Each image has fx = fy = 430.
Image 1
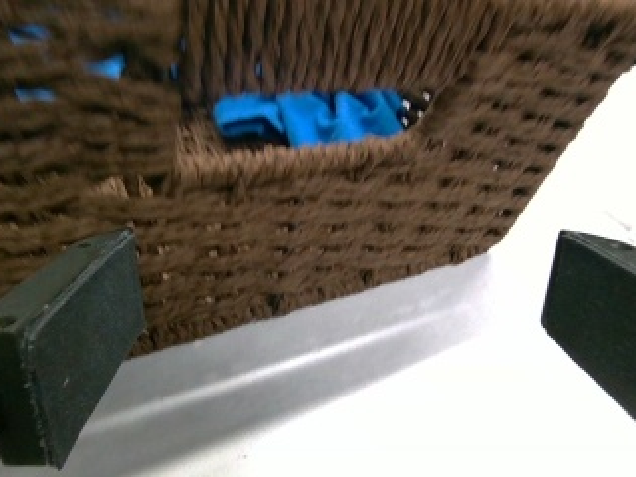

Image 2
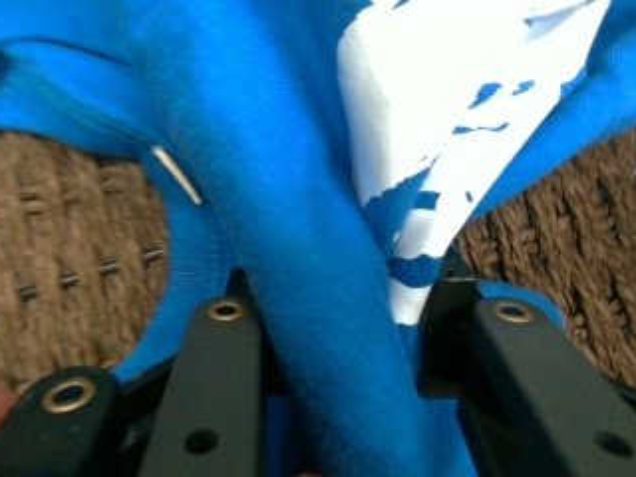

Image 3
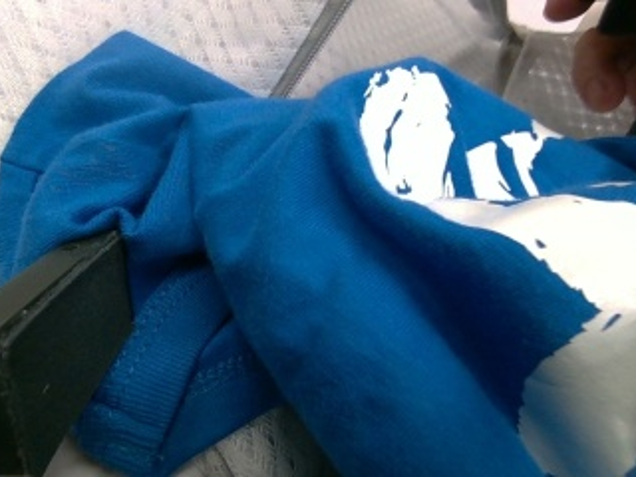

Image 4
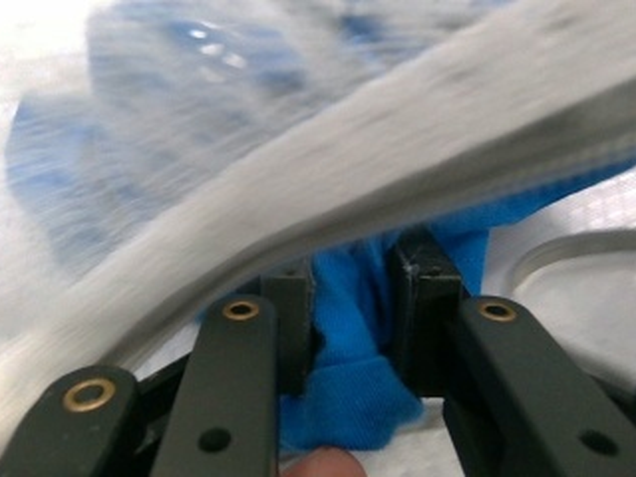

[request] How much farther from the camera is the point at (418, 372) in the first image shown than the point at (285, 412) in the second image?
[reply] 9.9cm
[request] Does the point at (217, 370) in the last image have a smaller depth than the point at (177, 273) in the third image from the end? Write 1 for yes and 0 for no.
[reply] 1
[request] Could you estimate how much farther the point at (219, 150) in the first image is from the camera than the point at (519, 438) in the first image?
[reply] About 8.3cm
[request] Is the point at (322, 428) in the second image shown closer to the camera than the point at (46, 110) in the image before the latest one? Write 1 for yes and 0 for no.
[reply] 1
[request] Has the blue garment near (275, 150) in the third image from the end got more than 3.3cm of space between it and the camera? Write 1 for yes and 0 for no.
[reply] 1
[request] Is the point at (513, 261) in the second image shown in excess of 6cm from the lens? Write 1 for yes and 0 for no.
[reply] 1
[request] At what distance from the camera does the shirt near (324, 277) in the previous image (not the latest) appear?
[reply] About 7.1cm
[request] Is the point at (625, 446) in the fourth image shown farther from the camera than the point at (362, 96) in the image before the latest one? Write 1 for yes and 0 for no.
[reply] 0
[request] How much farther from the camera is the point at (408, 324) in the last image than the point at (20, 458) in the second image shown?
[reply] 3.3cm
